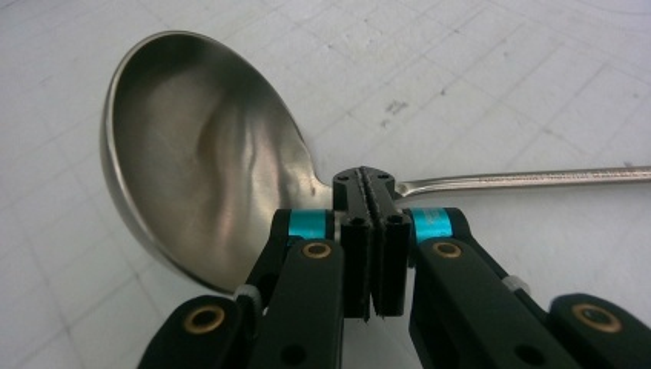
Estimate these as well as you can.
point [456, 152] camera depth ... 122mm.
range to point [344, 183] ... 91mm.
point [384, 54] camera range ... 151mm.
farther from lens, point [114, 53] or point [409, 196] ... Point [114, 53].
